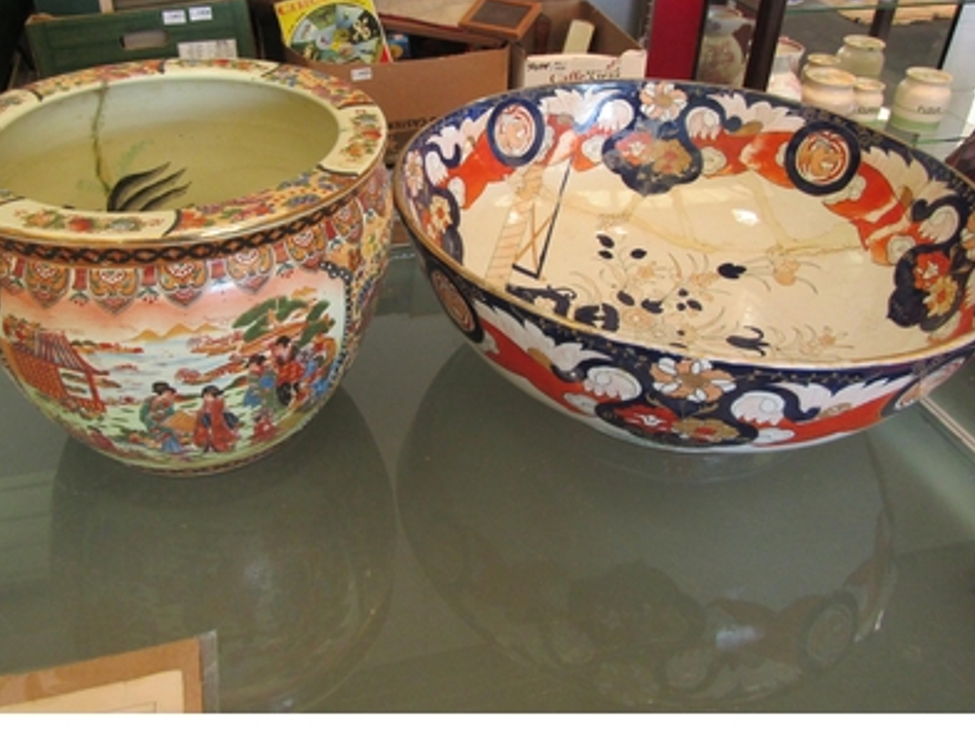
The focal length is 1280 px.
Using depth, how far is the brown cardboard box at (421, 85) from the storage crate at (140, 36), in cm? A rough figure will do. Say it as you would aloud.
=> forty-seven centimetres
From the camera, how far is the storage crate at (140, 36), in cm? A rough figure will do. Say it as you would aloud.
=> two hundred twelve centimetres
